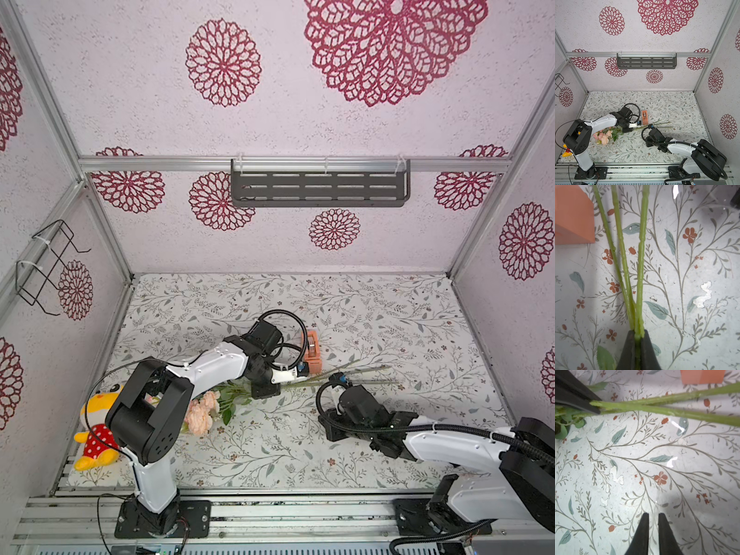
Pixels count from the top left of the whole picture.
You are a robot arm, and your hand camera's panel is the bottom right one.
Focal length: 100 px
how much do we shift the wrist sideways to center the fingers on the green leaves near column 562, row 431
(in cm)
17.5 left
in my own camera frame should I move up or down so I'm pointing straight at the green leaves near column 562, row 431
up
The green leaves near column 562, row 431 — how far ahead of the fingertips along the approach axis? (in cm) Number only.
13.2
